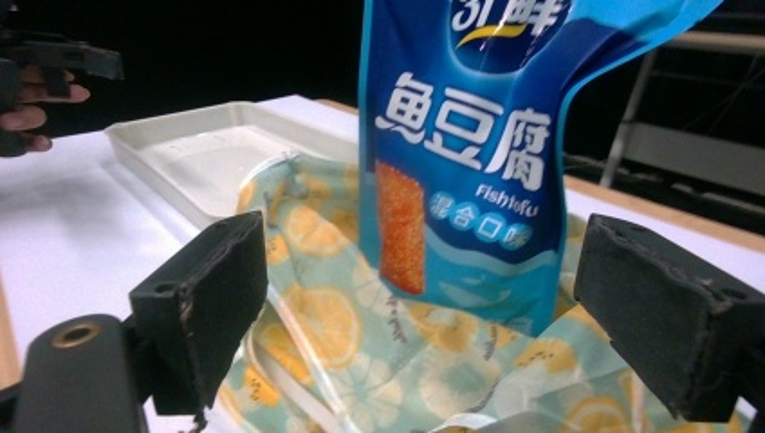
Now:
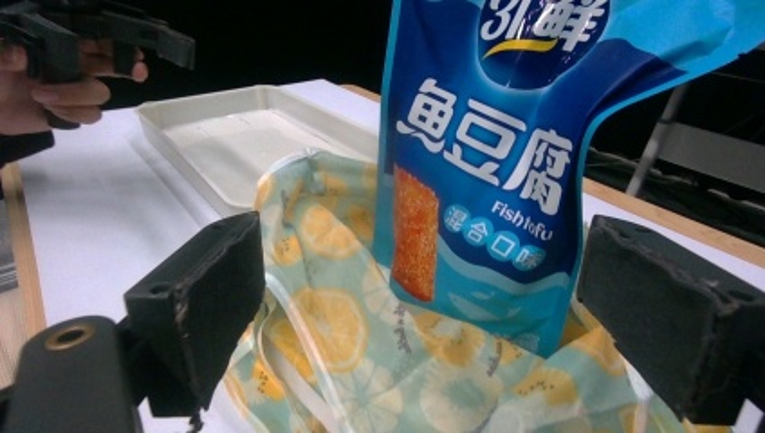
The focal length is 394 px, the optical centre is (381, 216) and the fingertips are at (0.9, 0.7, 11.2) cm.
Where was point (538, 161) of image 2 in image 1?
[517, 141]
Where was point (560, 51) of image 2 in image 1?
[529, 36]
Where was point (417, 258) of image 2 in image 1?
[405, 251]
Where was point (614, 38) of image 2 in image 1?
[579, 18]
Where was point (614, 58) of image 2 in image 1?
[581, 36]
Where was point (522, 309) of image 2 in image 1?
[513, 291]
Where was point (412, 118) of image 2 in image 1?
[390, 113]
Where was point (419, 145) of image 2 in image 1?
[399, 138]
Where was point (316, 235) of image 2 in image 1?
[302, 234]
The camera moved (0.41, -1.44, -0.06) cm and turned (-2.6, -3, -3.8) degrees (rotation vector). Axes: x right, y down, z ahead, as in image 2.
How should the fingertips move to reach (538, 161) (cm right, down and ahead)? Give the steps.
Same point in image 1: (517, 141)
Lens distortion: small
Without the rotation = (517, 141) rotated by (2.6, 3, 3.8) degrees = (547, 131)
Shift in y = 131 - 161 = -30 px
Pixels from centre = 131 - 216 = -85 px
Depth = (focal length * move down - pixels from centre * move ahead) / shift = (394 * (-1.44) - (-85) * (-0.06)) / (-30) = (-567.36 - 5.1) / (-30) = -572.46 / (-30) = 19.1 cm
Right of the camera = (x - centre x) * depth / focal length = (538 - 381) * 19.1 / 394 = 7.6 cm
Down from the camera = (y - centre y) * depth / focal length = (161 - 216) * 19.1 / 394 = -2.7 cm
Offset = (right, down, depth) - fingertips = (7.6, -2.7, 19.1) - (0.9, 0.7, 11.2) = (6.7, -3.4, 7.9) cm
Between the fingers? no
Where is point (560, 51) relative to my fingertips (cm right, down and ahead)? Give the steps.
Same point in image 1: (529, 36)
Lens distortion: small
Without the rotation = (529, 36) rotated by (2.6, 3, 3.8) degrees = (569, 21)
Shift in y = 21 - 51 = -30 px
Pixels from centre = 21 - 216 = -195 px
Depth = (focal length * move down - pixels from centre * move ahead) / shift = (394 * (-1.44) - (-195) * (-0.06)) / (-30) = (-567.36 - 11.7) / (-30) = -579.06 / (-30) = 19.3 cm
Right of the camera = (x - centre x) * depth / focal length = (560 - 381) * 19.3 / 394 = 8.8 cm
Down from the camera = (y - centre y) * depth / focal length = (51 - 216) * 19.3 / 394 = -8.1 cm
Offset = (right, down, depth) - fingertips = (8.8, -8.1, 19.3) - (0.9, 0.7, 11.2) = (7.9, -8.8, 8.1) cm
Between the fingers? no
